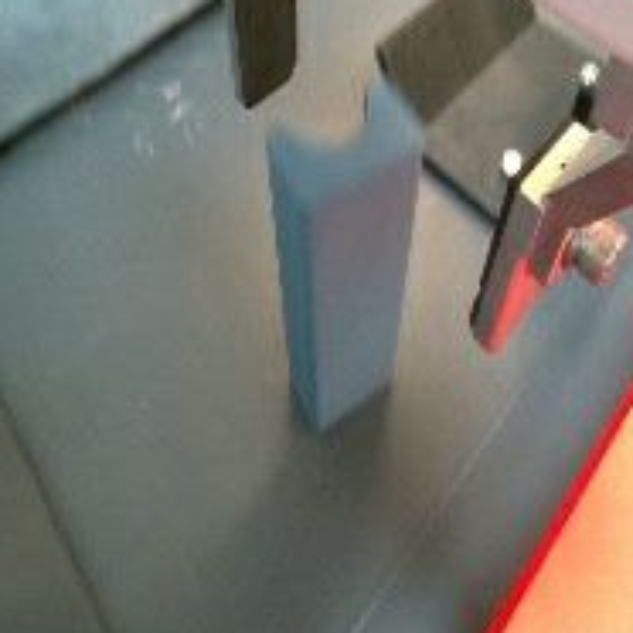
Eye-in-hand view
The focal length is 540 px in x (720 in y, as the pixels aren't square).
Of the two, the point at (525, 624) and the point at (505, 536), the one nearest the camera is the point at (525, 624).
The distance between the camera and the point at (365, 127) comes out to 14.3cm.
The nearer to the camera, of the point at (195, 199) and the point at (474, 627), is the point at (474, 627).
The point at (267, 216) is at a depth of 26.3cm.
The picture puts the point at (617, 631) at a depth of 13.6cm.
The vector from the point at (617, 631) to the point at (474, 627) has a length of 5.6cm.
